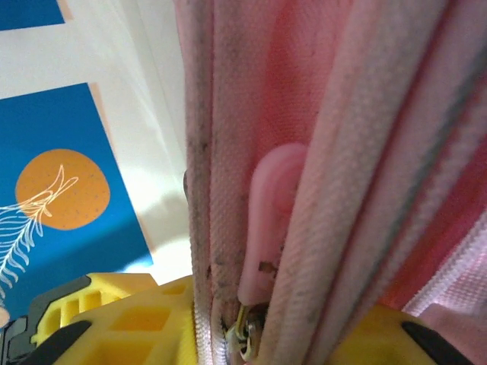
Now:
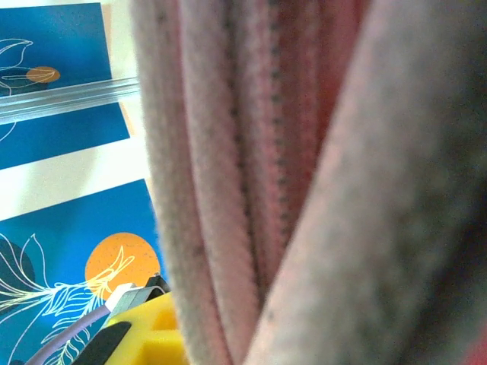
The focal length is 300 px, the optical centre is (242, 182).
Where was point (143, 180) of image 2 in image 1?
[86, 85]
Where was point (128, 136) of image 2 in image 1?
[61, 21]
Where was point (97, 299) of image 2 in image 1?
[34, 223]
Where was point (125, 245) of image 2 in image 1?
[66, 164]
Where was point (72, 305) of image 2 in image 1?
[3, 229]
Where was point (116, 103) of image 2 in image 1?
out of view
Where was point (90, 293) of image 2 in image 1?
[25, 216]
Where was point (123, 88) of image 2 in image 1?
out of view
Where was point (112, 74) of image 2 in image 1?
out of view
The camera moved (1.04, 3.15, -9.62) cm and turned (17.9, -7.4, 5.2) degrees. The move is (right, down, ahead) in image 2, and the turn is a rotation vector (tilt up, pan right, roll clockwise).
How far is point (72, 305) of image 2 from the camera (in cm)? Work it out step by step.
Same point in image 1: (3, 229)
Lens distortion: small
With the camera's turn undone = (3, 229) rotated by (-17.9, 7.4, -5.2) degrees = (48, 345)
Parallax in y = 345 - 305 = 40 px
Pixels from centre = 345 - 182 = 163 px
Depth = (focal length × move down - pixels from centre × move ahead) / parallax = (300 × 3.15 - 163 × (-9.62)) / 40 = (945 - (-1568.06)) / 40 = 2513.06 / 40 = 62.8 cm
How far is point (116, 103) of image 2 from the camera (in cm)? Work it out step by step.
Same point in image 1: out of view, so can't triangulate
Depth ≈ 75.0 cm
